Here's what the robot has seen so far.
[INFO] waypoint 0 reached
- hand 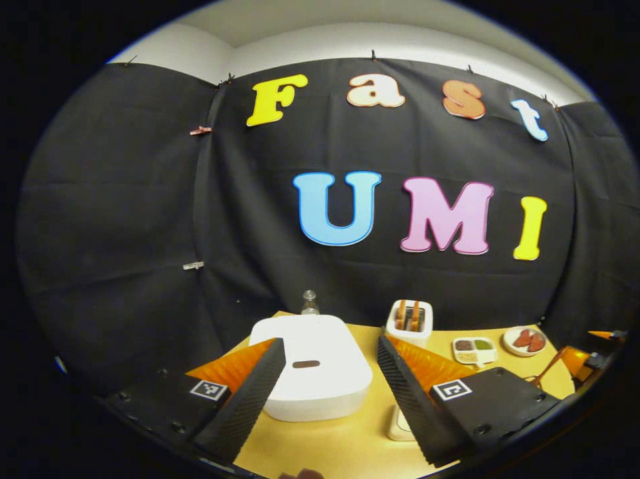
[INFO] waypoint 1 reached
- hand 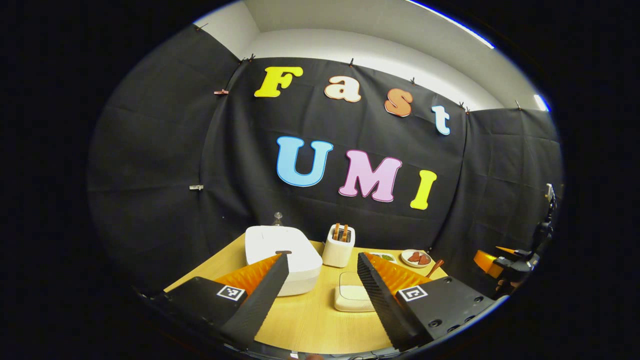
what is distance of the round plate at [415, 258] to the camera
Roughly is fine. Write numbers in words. Sixty-nine centimetres.
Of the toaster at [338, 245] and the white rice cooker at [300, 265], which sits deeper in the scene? The toaster.
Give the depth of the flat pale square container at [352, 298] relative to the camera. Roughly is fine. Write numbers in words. Forty centimetres.
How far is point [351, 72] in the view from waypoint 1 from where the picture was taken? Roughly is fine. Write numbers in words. Eighty-one centimetres.
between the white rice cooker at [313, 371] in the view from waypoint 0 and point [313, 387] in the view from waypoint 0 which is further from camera The white rice cooker at [313, 371] in the view from waypoint 0.
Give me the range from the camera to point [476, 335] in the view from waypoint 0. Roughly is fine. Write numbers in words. Fifty-five centimetres.
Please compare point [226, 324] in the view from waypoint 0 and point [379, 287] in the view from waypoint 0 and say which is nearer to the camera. Point [379, 287] in the view from waypoint 0.
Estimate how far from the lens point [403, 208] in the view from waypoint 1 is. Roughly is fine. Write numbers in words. Eighty-nine centimetres.
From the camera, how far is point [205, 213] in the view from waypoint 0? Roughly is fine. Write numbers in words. Eighty-seven centimetres.
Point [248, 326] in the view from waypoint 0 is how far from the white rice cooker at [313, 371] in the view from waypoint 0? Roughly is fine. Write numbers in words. Seventy-four centimetres.
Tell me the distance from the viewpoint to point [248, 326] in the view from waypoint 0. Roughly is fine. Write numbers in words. Ninety-three centimetres.
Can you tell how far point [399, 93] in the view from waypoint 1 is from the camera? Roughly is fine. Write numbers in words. Eighty-two centimetres.
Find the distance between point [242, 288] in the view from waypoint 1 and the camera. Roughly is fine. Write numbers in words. Seven centimetres.
